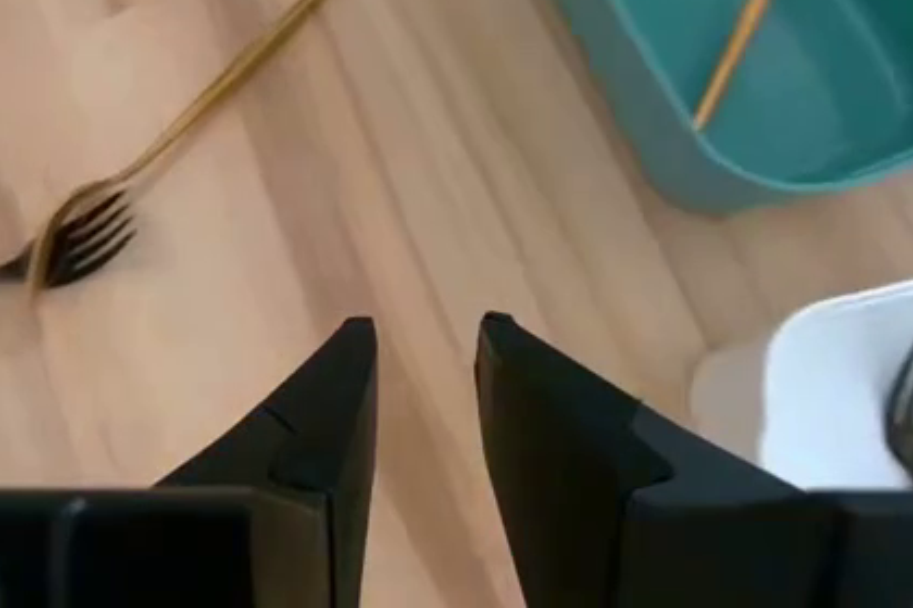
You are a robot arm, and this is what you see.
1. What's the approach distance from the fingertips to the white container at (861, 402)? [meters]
approx. 0.13 meters
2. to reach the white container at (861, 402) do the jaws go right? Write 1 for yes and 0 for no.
1
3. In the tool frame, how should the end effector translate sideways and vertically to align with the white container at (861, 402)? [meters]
0.18 meters to the right, 0.10 meters down
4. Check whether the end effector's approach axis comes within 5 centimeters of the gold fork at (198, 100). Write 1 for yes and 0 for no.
0
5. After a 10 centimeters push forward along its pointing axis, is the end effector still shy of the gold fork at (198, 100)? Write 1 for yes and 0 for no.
1
